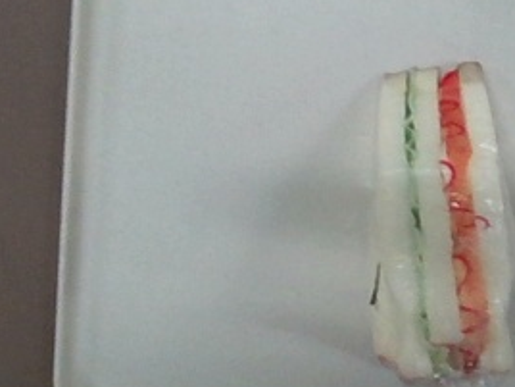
Q: How wide does the sandwich measure?
A: roughly 0.056 meters
Q: Of the two, the tray and the sandwich, which is closest to the camera?
A: the sandwich
